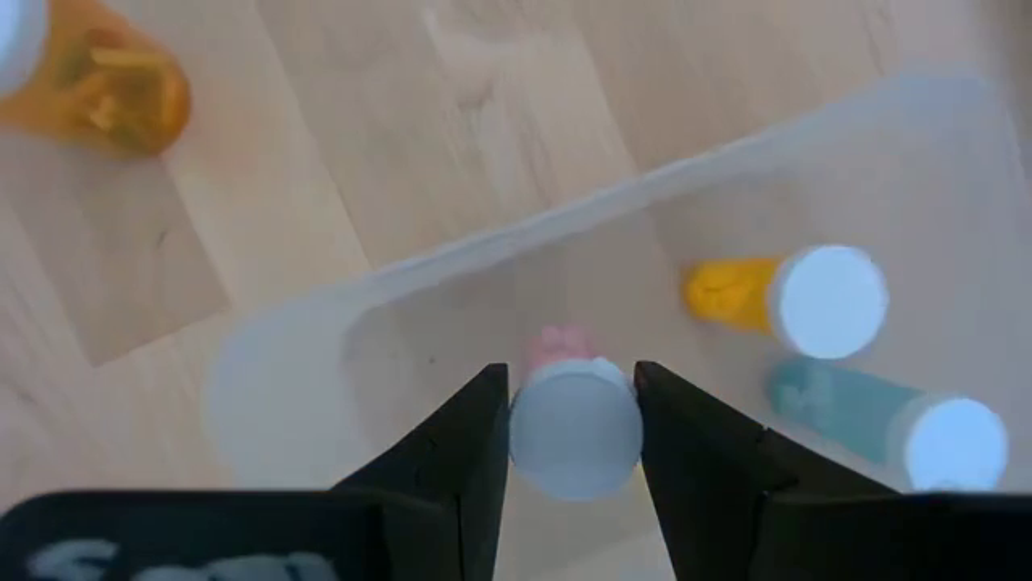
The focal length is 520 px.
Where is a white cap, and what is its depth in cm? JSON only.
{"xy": [829, 292], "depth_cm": 11.8}
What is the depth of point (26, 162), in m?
0.160
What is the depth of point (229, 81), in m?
0.164
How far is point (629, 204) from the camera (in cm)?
17.6
